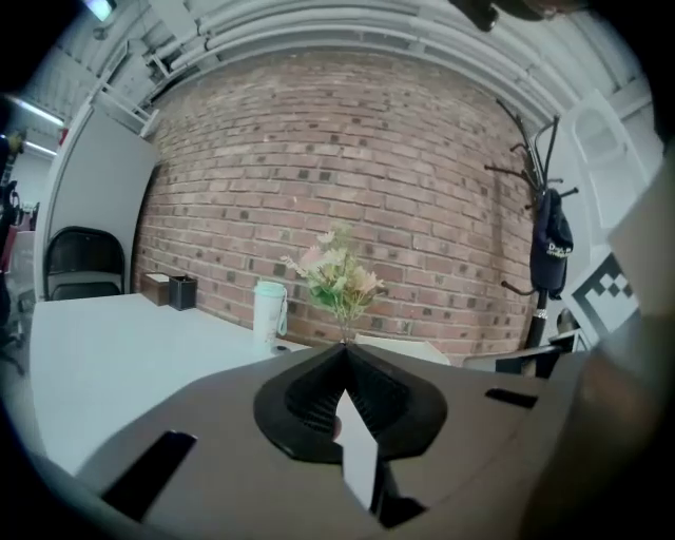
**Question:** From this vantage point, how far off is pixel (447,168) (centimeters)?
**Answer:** 49.9 centimeters

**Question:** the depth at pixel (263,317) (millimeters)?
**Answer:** 414 millimeters

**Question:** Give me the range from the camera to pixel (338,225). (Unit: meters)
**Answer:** 0.513 meters

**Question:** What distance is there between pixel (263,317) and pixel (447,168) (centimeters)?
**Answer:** 84.7 centimeters

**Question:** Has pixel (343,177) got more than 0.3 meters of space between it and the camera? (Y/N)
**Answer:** Y

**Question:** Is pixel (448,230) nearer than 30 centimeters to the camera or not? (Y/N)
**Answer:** N

